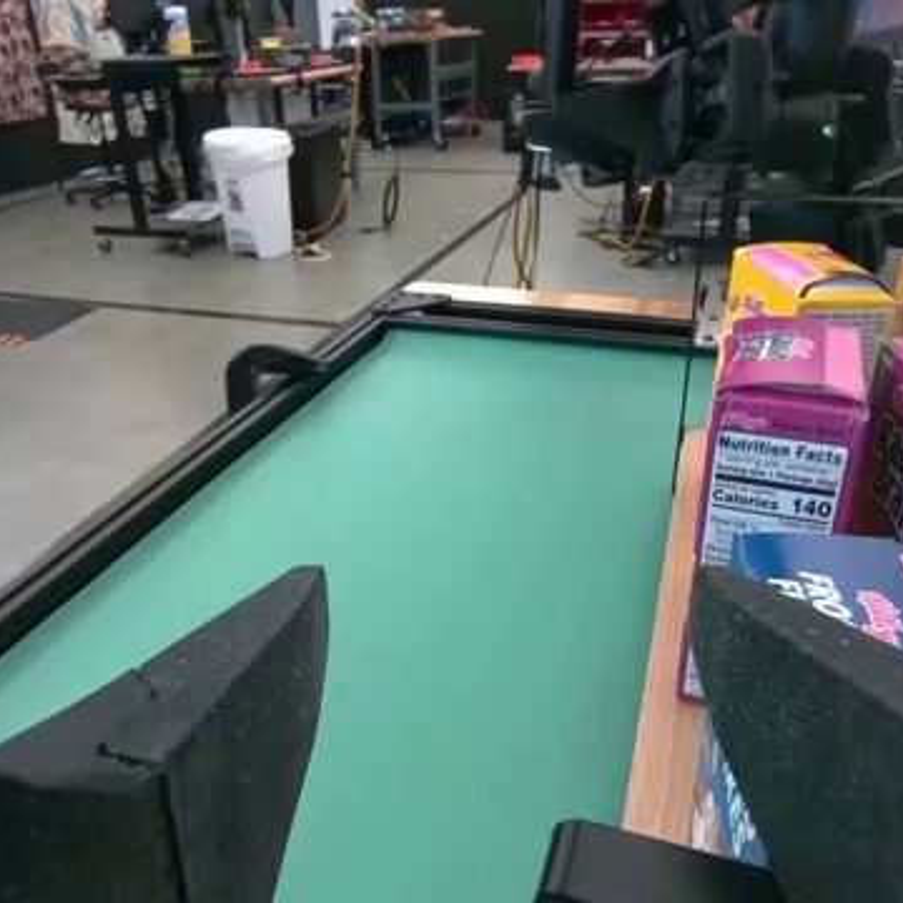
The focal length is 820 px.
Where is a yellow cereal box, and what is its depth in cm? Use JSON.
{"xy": [796, 279], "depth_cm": 30.4}
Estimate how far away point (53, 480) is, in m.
1.932
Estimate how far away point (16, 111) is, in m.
3.921
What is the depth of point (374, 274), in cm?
311.7
